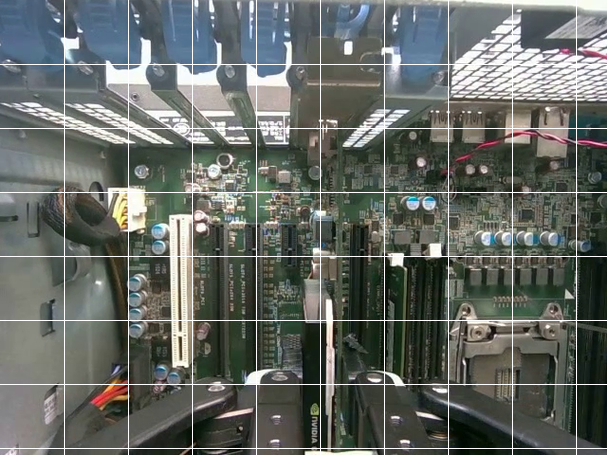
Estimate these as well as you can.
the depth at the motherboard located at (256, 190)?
218 mm

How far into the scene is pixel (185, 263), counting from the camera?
209 mm

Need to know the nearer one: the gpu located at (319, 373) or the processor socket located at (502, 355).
the gpu

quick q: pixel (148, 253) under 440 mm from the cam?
yes

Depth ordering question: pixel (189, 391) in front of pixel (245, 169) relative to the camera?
yes

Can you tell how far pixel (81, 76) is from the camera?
106 mm

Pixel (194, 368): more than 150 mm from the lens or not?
yes

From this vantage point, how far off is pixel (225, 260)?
218 mm

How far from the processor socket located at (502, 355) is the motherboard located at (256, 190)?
181 mm

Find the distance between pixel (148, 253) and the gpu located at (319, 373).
139 mm

